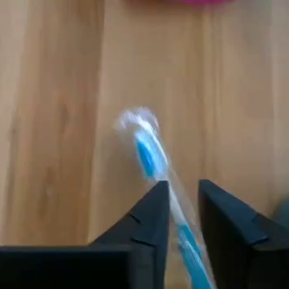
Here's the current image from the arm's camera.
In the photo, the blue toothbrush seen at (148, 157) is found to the left of the gripper.
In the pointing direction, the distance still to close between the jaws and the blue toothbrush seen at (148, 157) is 0.047 m.
